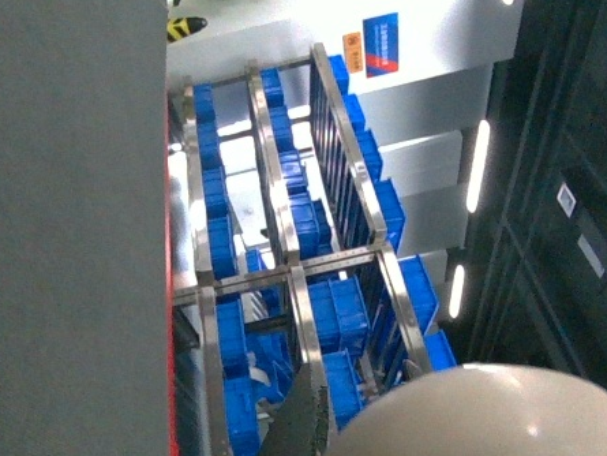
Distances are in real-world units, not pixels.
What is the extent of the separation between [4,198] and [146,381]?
29.6 cm

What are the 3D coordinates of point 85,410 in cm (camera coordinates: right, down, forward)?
(-18.1, 15.2, 44.6)

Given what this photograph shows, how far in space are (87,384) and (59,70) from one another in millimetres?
317

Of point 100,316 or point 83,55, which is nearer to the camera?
point 100,316

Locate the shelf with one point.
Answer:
(288, 280)

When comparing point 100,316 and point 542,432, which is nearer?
point 542,432

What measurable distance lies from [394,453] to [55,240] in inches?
17.65

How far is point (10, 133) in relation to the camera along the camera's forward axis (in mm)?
427

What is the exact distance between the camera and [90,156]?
1.958 feet

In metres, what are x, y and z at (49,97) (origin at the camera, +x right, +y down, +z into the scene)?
(-0.240, -0.124, 0.520)

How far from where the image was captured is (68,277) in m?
0.472

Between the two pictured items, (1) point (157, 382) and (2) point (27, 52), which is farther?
(1) point (157, 382)

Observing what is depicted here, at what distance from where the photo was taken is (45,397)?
0.388 meters

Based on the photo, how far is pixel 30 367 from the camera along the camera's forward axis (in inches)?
14.89

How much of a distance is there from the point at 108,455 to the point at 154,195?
449 millimetres

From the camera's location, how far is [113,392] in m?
0.513

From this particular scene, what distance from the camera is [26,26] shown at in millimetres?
502

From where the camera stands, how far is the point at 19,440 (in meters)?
0.344
